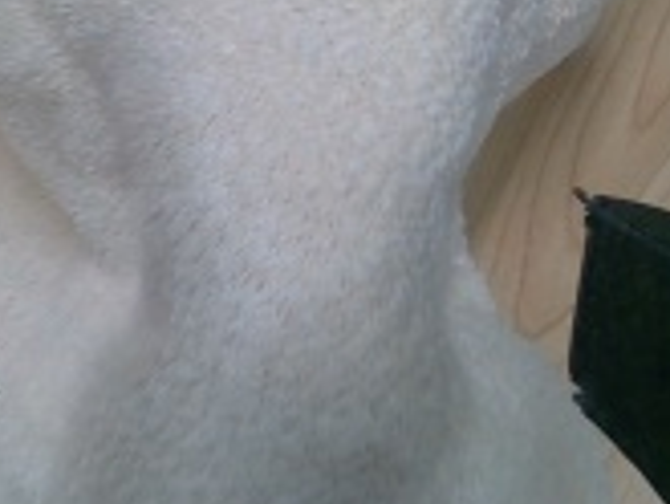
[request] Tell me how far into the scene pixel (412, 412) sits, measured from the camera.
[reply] about 17.5 centimeters
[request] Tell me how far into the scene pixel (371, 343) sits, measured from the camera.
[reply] about 16.9 centimeters
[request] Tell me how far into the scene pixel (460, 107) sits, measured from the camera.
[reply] about 17.5 centimeters
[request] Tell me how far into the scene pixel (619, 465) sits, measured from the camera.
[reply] about 21.7 centimeters
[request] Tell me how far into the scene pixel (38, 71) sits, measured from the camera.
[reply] about 18.7 centimeters
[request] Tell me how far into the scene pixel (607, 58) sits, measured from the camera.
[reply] about 25.3 centimeters
